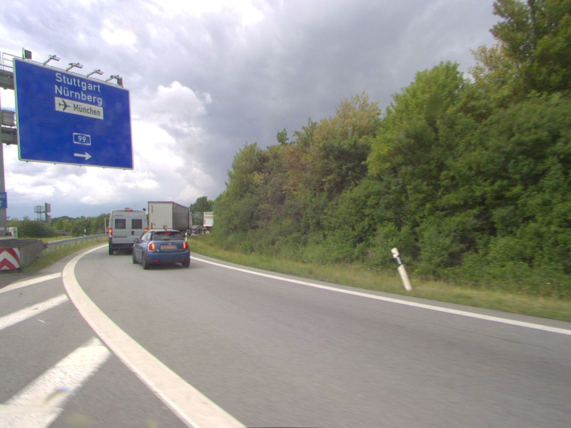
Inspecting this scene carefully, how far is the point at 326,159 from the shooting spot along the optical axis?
18513 mm

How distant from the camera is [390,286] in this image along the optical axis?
8652 millimetres

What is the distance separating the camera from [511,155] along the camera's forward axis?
1001 centimetres

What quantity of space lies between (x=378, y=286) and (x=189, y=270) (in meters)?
6.77

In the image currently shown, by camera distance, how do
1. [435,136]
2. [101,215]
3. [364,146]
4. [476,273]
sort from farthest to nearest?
[101,215]
[364,146]
[435,136]
[476,273]

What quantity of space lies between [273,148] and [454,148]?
74.6ft

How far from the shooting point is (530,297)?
23.0 feet

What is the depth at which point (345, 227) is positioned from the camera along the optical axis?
1567 centimetres

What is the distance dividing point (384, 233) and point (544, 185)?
4710 mm

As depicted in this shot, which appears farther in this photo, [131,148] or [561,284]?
[131,148]

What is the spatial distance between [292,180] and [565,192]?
1460 centimetres

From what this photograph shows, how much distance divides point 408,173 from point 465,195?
2.14 m

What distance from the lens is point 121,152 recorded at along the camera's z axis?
974 inches

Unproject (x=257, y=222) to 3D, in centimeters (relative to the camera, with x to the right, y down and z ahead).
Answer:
(-185, 53, 2340)

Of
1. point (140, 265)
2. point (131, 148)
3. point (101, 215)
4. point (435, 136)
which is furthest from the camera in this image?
point (101, 215)

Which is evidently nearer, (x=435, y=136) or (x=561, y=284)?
(x=561, y=284)

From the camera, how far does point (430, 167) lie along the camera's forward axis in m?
11.8

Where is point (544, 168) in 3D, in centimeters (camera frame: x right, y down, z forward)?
(681, -116, 937)

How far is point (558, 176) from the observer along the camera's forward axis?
8.88 metres

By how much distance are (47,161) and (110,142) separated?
168 inches

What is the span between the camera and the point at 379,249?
12564 mm

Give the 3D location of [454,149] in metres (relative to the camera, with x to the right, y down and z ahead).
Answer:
(5.45, -2.00, 11.46)

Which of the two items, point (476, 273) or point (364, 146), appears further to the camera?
point (364, 146)
